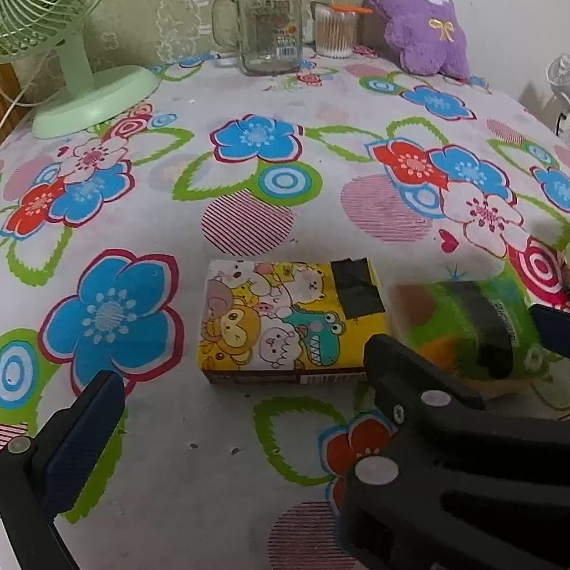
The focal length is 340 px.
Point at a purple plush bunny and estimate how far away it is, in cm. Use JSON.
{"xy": [423, 29], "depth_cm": 31.6}
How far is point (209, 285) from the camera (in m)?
0.140
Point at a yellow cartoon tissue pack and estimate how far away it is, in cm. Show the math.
Pixel: (290, 321)
Endpoints: (201, 322), (386, 320)
Size in pixels = sqrt((386 - 201)^2 + (322 - 320)^2) = 185 px
True size ≈ 7.2 cm
Depth = focal length * true size / size in pixels = 340 * 7.2 / 185 = 13.2 cm
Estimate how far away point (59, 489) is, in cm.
6.1
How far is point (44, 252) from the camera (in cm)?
19.6
